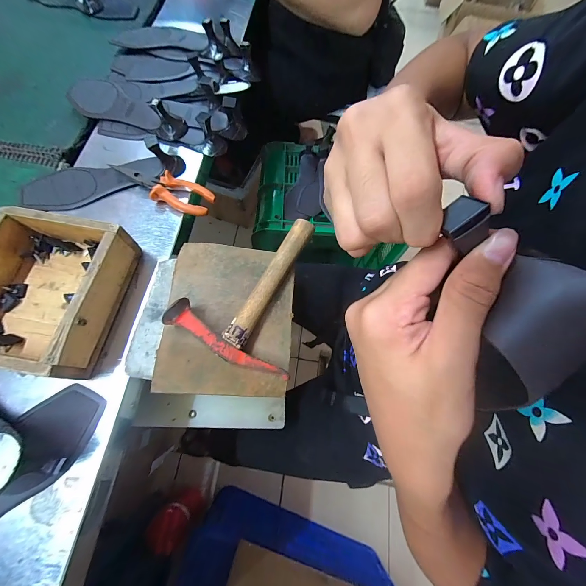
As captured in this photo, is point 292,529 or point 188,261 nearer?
point 188,261

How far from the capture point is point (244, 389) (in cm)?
29.7

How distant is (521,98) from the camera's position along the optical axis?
0.742 ft

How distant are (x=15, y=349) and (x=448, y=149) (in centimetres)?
46.2

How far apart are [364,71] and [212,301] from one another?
2.593 ft

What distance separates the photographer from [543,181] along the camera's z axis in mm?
200

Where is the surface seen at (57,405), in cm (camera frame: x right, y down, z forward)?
(-27.0, 12.9, 30.5)

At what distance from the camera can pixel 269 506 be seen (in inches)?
36.46

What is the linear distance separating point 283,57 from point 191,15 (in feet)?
0.73

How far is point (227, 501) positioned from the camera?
2.942ft

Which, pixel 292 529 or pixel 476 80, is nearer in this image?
pixel 476 80

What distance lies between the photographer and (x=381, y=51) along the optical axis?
0.69 meters

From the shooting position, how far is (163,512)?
81.0cm

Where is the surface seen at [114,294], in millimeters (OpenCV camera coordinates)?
(-225, 2, 336)

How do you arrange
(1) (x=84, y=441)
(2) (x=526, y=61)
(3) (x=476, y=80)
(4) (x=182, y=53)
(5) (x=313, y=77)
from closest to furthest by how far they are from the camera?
(2) (x=526, y=61) → (3) (x=476, y=80) → (1) (x=84, y=441) → (4) (x=182, y=53) → (5) (x=313, y=77)

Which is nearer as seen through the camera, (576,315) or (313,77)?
(576,315)

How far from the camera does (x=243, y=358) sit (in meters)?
0.28

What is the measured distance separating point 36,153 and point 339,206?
0.58m

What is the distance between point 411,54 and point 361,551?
2781 mm

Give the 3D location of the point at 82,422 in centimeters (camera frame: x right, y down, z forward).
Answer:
(-24.2, 15.0, 30.8)

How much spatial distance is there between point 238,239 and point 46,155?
87.9 cm

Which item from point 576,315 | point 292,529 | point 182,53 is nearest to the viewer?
point 576,315

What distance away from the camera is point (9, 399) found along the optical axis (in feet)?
0.98
